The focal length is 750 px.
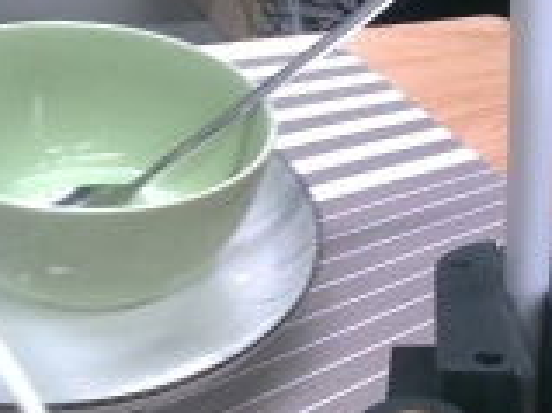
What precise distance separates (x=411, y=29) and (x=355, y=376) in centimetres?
33.2

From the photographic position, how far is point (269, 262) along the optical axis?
30.8cm

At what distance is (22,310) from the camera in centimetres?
28.2

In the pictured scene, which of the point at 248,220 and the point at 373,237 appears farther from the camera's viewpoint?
the point at 373,237

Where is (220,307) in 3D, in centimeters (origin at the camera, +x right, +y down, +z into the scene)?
(-2.0, 3.8, 29.2)

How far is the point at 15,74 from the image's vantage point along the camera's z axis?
1.016 feet

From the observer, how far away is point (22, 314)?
28.1 cm

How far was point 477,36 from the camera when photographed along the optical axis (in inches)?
21.90

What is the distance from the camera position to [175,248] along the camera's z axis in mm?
249

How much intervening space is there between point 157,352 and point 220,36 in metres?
1.558

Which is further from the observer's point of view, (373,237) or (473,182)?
(473,182)

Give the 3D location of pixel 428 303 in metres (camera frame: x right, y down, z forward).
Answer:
(0.066, 0.042, 0.319)

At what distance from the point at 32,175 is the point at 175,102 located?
0.061m

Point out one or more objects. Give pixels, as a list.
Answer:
- white chopstick (536,109)

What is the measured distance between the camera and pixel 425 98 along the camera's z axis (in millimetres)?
465

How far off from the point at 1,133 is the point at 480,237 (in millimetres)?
210

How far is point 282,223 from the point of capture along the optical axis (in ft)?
1.044

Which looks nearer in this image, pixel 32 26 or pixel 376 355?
pixel 376 355
